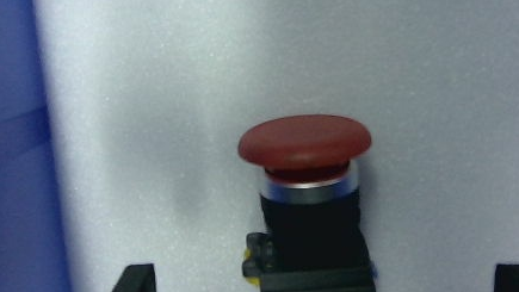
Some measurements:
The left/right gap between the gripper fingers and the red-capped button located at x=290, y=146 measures 1.1 centimeters left.
